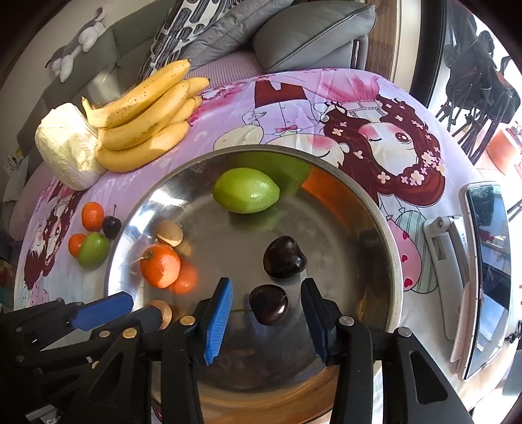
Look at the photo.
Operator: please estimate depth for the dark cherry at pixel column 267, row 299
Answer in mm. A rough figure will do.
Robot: The dark cherry at pixel column 267, row 299 lies at roughly 123 mm from the camera.
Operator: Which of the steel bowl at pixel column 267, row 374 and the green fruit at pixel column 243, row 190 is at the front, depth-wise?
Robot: Between the steel bowl at pixel column 267, row 374 and the green fruit at pixel column 243, row 190, the one that comes first in depth is the steel bowl.
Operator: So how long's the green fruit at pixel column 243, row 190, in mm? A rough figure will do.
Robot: The longest visible dimension of the green fruit at pixel column 243, row 190 is 55 mm.
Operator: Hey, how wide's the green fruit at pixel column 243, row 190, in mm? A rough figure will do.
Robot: A grasp on the green fruit at pixel column 243, row 190 requires a jaw opening of about 38 mm.
